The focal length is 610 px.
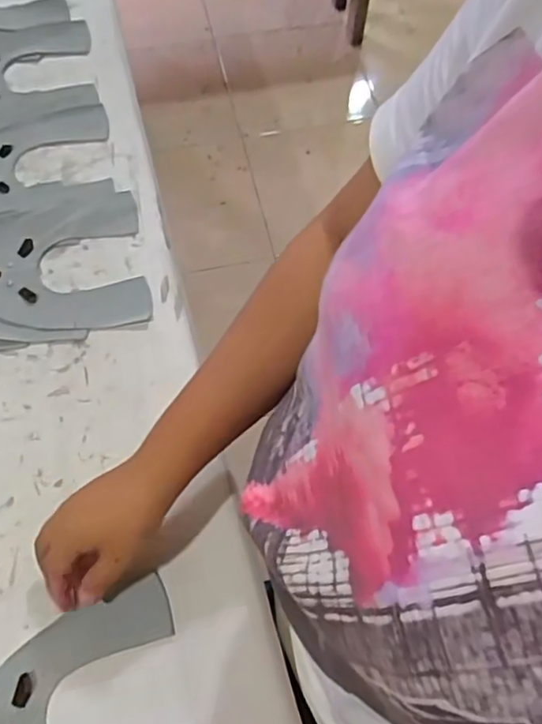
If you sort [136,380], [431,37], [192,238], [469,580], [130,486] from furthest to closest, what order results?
[431,37] → [192,238] → [136,380] → [130,486] → [469,580]

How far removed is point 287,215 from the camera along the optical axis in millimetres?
1725

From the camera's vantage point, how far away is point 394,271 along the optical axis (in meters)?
0.226

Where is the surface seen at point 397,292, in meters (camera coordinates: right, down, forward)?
(0.046, -0.025, 0.223)

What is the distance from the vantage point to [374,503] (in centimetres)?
22.4

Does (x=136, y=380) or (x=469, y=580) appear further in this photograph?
(x=136, y=380)

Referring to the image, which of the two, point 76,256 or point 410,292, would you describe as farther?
point 76,256

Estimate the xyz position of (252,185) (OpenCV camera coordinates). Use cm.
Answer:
(-5.0, -48.3, 167.4)

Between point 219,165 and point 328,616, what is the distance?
152.3 cm

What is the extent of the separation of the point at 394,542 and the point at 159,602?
0.314 meters

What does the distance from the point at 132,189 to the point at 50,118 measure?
139 millimetres

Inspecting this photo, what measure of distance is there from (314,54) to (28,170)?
1437 millimetres

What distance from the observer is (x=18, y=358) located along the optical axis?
1.843 ft

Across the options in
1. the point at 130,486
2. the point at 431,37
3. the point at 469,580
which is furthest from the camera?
the point at 431,37

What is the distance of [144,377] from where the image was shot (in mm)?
555

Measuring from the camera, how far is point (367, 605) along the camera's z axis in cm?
23.1

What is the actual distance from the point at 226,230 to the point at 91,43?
94.5cm

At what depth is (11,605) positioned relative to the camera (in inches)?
18.48

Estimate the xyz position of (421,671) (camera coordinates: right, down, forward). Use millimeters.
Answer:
(48, 99, 194)

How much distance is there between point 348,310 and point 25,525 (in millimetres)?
375

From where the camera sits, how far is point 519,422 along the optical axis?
18.5 centimetres

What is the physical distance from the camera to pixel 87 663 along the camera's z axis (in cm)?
45.2

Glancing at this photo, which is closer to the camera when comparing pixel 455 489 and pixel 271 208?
pixel 455 489
